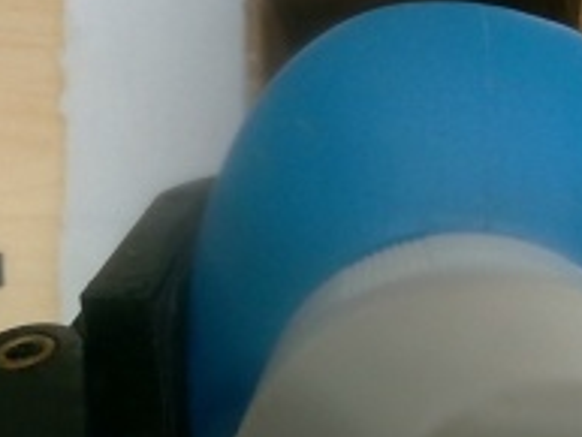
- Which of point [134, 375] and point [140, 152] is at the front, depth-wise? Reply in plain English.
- From the camera's viewpoint, the closer of point [134, 375] and point [140, 152] is point [134, 375].
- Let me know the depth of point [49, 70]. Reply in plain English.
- The depth of point [49, 70] is 14.5 inches.
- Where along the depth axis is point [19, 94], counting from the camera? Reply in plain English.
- Point [19, 94] is at a depth of 14.6 inches.
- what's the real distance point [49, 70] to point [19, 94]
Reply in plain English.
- The vector from point [49, 70] to point [19, 94] has a length of 0.9 inches.
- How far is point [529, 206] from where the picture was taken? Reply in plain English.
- Looking through the camera, point [529, 206] is about 2.6 inches away.
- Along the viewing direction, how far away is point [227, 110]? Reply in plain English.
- In camera coordinates, point [227, 110] has a depth of 13.9 inches.
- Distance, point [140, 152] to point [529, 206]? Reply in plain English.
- The direct distance between point [140, 152] and point [529, 206] works out to 12.4 inches.
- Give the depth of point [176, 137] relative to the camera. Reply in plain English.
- Point [176, 137] sits 14.1 inches from the camera.
